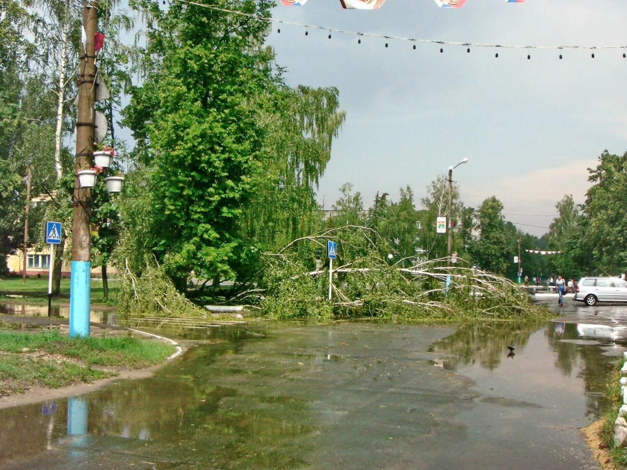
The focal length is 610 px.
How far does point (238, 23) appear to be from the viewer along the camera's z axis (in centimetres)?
2566

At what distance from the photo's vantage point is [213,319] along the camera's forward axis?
72.8 ft

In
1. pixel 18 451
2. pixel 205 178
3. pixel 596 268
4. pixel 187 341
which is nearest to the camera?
pixel 18 451

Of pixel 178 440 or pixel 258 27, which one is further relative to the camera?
pixel 258 27

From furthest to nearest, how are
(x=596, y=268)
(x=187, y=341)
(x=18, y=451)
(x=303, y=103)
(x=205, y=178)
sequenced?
(x=596, y=268) > (x=303, y=103) > (x=205, y=178) > (x=187, y=341) > (x=18, y=451)

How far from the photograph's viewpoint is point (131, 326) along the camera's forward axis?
61.7ft

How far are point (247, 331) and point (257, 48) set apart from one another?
22368 mm

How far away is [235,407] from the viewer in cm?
855

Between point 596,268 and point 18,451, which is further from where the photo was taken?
point 596,268

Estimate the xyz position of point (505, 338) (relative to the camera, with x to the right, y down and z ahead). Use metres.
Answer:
(5.82, 3.13, 18.70)

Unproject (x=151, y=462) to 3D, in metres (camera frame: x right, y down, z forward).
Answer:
(-1.61, 2.26, 6.07)

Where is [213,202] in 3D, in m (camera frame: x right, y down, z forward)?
(-3.83, -1.23, 23.45)

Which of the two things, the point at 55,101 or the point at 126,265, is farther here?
the point at 55,101

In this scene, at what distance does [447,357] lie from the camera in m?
14.0

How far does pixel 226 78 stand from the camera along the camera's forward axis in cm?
2455

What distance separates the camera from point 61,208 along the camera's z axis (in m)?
27.7

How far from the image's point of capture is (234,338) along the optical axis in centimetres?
1672

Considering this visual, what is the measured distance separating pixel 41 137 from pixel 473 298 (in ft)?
73.3

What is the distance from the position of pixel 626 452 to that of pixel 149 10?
25.2 meters

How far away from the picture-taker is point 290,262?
25.2 meters

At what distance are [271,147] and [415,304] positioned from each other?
12.1m

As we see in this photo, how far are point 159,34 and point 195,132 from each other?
21.2 ft

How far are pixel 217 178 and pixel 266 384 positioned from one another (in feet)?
47.6
